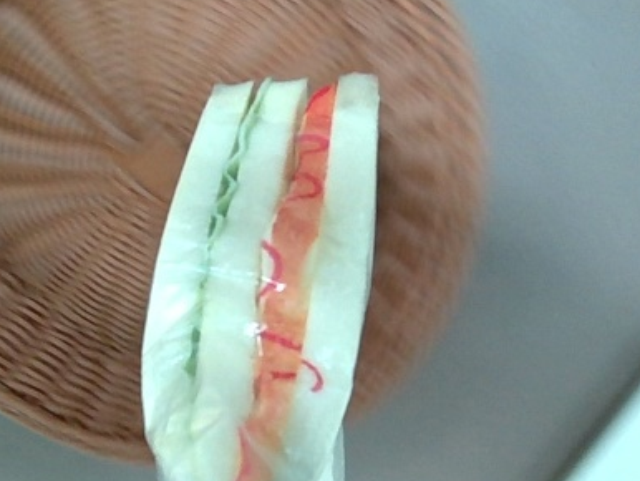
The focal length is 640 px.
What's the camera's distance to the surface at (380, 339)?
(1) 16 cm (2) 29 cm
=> (2)
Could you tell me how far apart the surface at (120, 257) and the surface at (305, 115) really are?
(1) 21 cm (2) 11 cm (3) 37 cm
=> (1)
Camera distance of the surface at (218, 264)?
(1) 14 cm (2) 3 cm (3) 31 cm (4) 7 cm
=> (1)
